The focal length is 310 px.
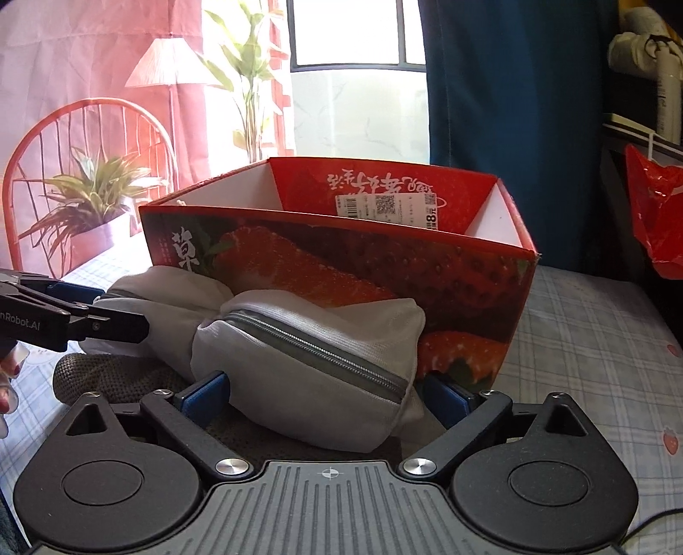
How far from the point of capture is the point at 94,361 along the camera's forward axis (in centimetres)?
19.9

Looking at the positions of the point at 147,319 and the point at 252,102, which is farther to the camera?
the point at 252,102

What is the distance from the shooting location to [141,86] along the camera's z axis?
46.7 centimetres

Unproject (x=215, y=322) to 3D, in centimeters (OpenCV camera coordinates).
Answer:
(-5.8, 1.3, 16.1)

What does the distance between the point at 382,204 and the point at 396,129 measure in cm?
173.3

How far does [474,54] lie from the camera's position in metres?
0.318

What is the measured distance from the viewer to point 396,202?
37.3 centimetres

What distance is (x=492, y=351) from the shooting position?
0.575ft

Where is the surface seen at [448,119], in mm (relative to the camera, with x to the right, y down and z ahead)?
(181, -267, 396)

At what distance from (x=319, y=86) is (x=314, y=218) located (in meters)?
1.989

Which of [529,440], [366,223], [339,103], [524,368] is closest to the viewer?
[529,440]

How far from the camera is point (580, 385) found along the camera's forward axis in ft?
0.689

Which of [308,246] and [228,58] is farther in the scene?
[228,58]

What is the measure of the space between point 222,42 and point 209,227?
0.749 meters

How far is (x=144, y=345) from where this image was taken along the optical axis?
197 mm

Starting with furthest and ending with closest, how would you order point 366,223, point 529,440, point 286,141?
point 286,141
point 366,223
point 529,440

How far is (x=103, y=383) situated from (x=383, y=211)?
35.2 centimetres

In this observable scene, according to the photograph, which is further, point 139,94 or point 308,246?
point 139,94

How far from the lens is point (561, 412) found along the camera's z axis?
7.0 cm

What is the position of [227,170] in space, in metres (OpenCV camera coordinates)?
(-0.268, -0.347, 0.786)

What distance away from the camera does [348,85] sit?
1.670 metres

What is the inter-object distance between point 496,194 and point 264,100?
0.815m

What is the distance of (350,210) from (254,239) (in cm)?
22.7
